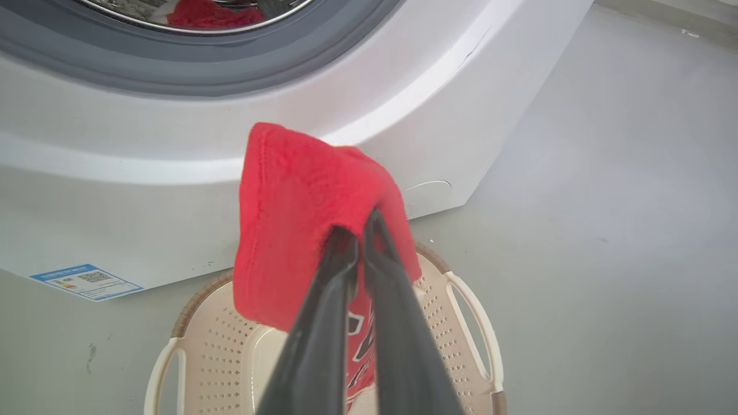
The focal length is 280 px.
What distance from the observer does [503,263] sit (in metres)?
0.486

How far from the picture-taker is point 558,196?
0.566 meters

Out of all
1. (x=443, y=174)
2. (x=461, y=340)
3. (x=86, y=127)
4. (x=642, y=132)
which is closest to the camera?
(x=86, y=127)

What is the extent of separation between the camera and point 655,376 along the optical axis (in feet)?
1.277

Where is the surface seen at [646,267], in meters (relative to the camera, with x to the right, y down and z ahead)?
(0.497, 0.117, 0.481)

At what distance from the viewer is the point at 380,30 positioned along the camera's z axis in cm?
22.1

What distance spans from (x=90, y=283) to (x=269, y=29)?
0.392 meters

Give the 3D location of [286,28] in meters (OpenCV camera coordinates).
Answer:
(-0.068, -0.147, 0.236)

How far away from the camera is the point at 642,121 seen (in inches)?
27.85

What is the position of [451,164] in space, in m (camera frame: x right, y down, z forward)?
(0.111, -0.049, 0.375)

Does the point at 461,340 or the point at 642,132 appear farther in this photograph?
the point at 642,132

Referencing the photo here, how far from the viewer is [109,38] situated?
19.3 cm

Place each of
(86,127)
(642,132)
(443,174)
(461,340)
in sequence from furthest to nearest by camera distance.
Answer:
(642,132), (443,174), (461,340), (86,127)

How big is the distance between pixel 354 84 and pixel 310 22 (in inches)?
2.35

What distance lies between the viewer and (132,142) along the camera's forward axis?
0.233 m

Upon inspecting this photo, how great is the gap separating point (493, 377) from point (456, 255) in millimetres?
249

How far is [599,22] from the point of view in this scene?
1026mm

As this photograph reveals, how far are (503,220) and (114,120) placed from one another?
56.5cm

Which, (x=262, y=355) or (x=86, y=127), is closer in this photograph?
(x=86, y=127)

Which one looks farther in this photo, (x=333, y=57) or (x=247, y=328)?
(x=247, y=328)

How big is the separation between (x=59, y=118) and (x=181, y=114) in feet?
0.274

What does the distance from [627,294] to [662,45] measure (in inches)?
42.29

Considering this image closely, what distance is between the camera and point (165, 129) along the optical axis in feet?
0.768
